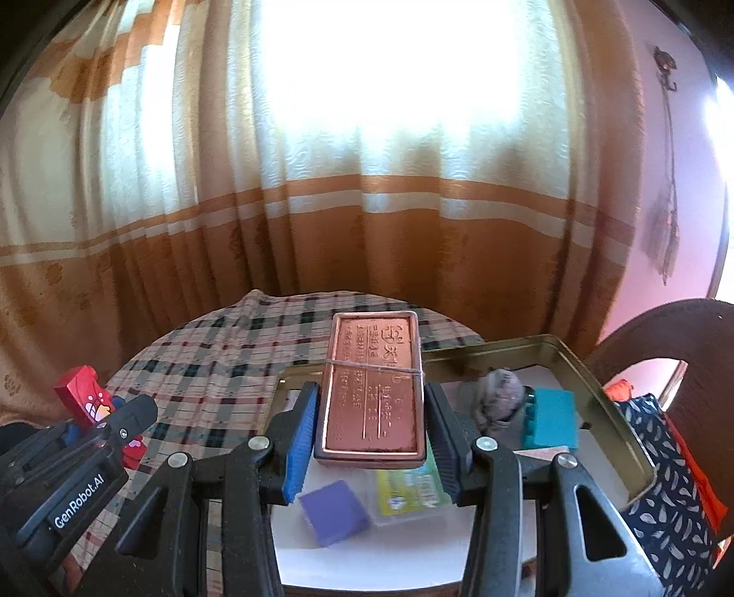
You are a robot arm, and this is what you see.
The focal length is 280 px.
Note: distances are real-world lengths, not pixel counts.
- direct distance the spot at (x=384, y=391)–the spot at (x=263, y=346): 0.306 metres
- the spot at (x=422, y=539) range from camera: 0.147 metres
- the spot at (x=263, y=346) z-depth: 0.373 metres
